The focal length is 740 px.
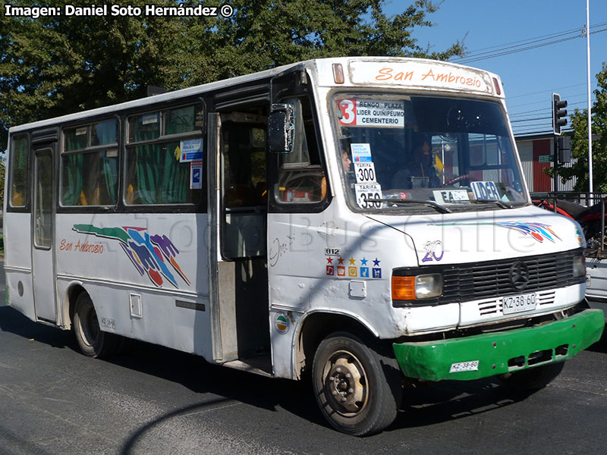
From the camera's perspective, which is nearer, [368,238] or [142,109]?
[368,238]

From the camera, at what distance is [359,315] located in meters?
5.47

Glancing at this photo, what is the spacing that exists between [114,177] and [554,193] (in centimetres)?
535

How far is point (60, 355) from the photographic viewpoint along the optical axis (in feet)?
31.1

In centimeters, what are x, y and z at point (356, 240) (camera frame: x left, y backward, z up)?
(-39, -548, -10)

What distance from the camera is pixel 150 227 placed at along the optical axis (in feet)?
25.8

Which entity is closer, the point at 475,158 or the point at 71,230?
the point at 475,158

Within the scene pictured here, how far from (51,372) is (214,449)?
11.9 ft

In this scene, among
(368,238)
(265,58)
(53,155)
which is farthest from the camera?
(265,58)

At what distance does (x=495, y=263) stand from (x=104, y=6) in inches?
569

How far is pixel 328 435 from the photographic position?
5832mm

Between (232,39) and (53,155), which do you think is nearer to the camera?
(53,155)

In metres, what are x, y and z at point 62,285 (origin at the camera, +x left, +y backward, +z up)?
(3.07, -9.48, -0.74)

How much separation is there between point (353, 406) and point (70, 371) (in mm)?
4123

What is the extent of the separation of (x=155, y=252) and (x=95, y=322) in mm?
2038

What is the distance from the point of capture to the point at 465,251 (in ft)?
17.7

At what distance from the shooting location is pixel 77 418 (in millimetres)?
6500

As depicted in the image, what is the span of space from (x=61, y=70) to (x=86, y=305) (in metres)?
10.9

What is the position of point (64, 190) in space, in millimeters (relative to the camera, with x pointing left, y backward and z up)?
(3053, -9531, 471)

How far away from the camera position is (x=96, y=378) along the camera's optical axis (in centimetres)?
815

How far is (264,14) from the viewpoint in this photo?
20.1 metres

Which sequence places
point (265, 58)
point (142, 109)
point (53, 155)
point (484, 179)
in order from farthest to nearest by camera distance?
1. point (265, 58)
2. point (53, 155)
3. point (142, 109)
4. point (484, 179)

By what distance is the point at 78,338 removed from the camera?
31.1ft
